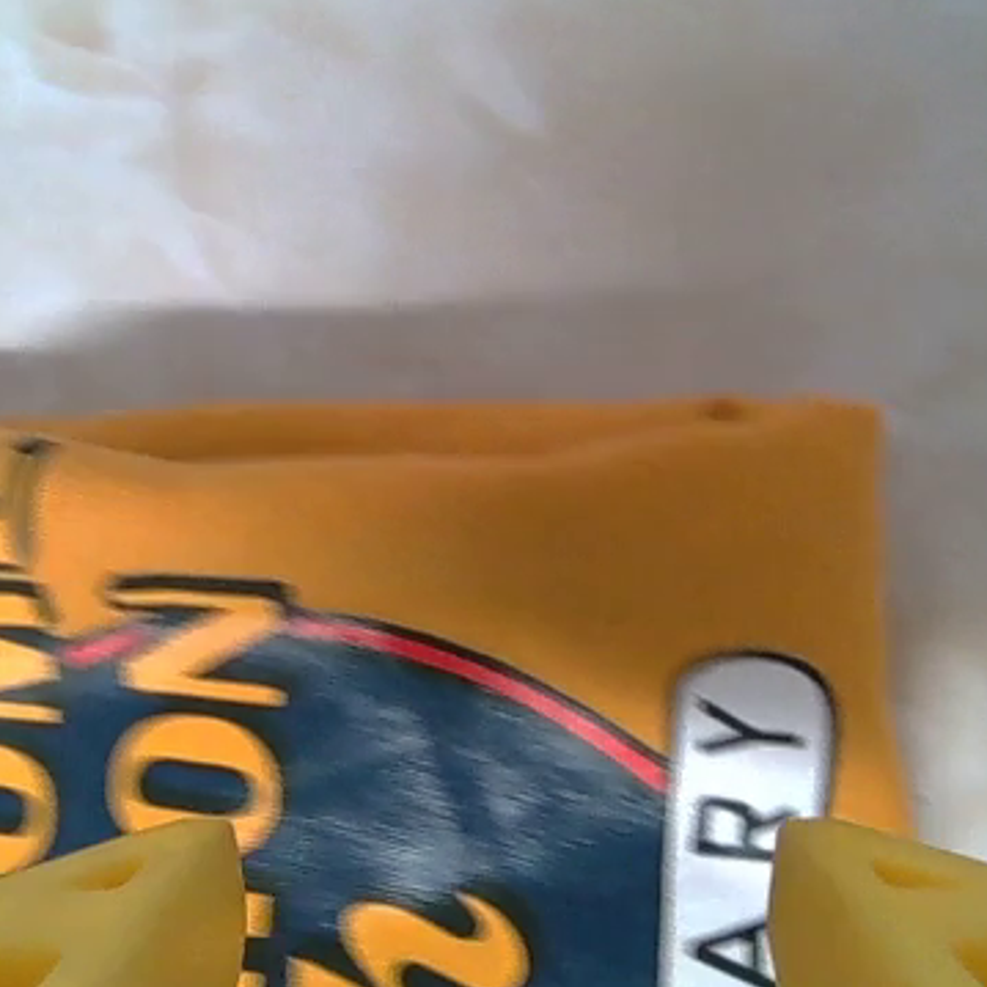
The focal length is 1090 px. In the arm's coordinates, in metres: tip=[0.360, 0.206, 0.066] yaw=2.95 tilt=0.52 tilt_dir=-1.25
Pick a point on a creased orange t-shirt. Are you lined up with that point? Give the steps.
Creased orange t-shirt: at (504, 674)
Going straight down, the gripper lands at: (588, 760)
Gap right in the image ≈ -0.010 m
Gap up in the image ≈ 0.009 m
Image right, in the arm's axes = (cos(yaw), sin(yaw)) = (cos(2.95), sin(2.95)) = (-0.982, 0.190)
Image up, in the arm's axes = (-sin(yaw), cos(yaw)) = (-0.190, -0.982)
Move = gap right × image right + gap up × image up = -0.010 × (-0.982, 0.190) + 0.009 × (-0.190, -0.982) = (0.008, -0.011) m
New position = tip + move = (0.360, 0.206) + (0.008, -0.011) = (0.368, 0.195) m
Distance to move = √(0.008² + (-0.011)²) = 0.014 m
Lined up (within 0.02 m)? 0.014 < 0.02, so yes
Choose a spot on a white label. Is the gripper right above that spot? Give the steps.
White label: at (754, 729)
Going straight down, the gripper lands at: (588, 760)
Gap right in the image ≈ 0.019 m
Gap up in the image ≈ 0.004 m
Image right, in the arm's axes = (cos(yaw), sin(yaw)) = (cos(2.95), sin(2.95)) = (-0.982, 0.190)
Image up, in the arm's axes = (-sin(yaw), cos(yaw)) = (-0.190, -0.982)
Move = gap right × image right + gap up × image up = 0.019 × (-0.982, 0.190) + 0.004 × (-0.190, -0.982) = (-0.019, 0.000) m
New position = tip + move = (0.360, 0.206) + (-0.019, 0.000) = (0.341, 0.206) m
Distance to move = √((-0.019)² + 0.000²) = 0.019 m
Lined up (within 0.02 m)? 0.019 < 0.02, so yes
